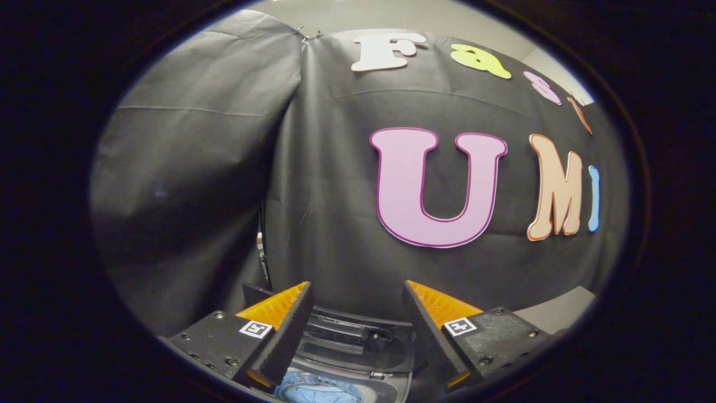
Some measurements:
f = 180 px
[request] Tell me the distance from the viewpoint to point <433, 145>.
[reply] 360 mm
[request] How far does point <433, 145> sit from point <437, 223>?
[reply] 194 mm
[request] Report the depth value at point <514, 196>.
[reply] 309 mm
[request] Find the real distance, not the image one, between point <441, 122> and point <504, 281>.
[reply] 473 mm
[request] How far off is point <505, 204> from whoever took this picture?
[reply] 318 mm
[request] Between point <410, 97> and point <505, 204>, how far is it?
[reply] 370 mm
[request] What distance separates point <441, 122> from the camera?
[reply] 350 mm
